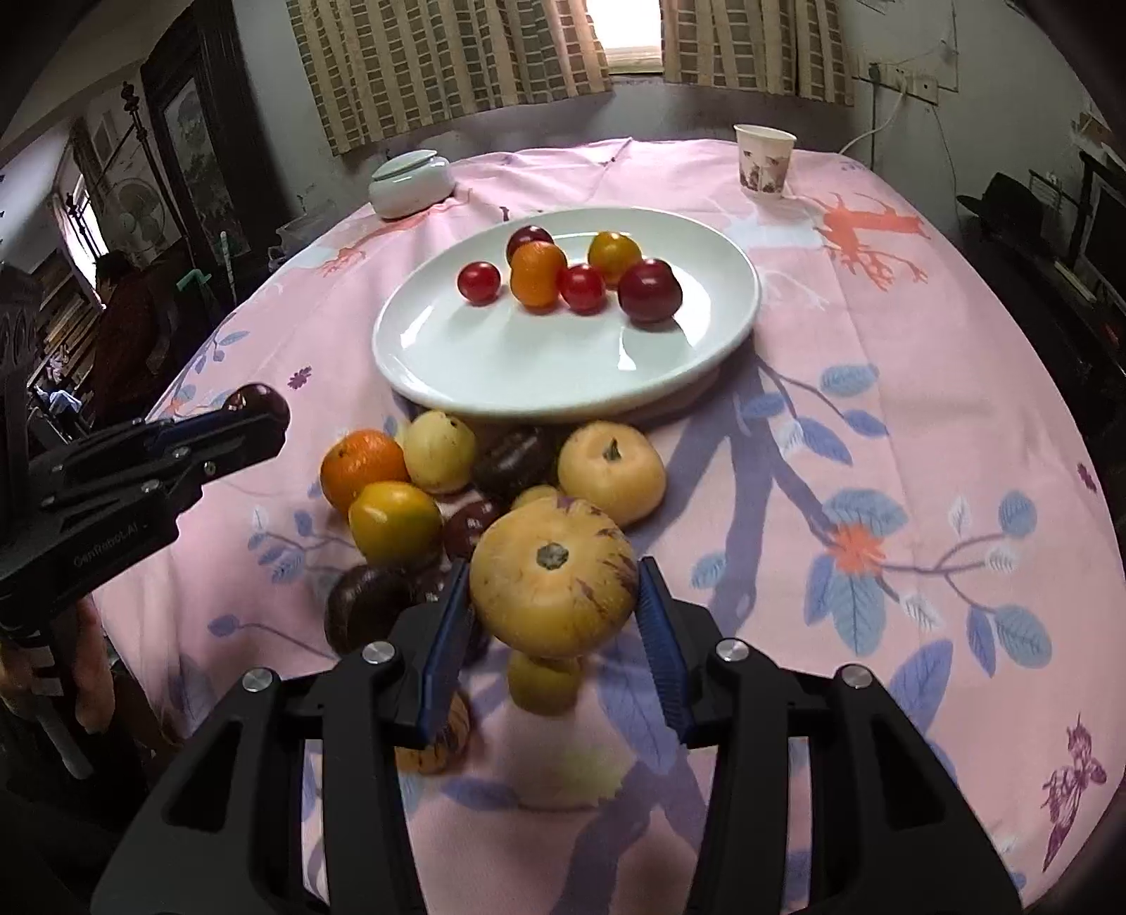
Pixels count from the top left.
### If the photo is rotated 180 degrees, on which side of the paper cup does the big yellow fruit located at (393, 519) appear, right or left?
right

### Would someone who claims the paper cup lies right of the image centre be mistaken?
no

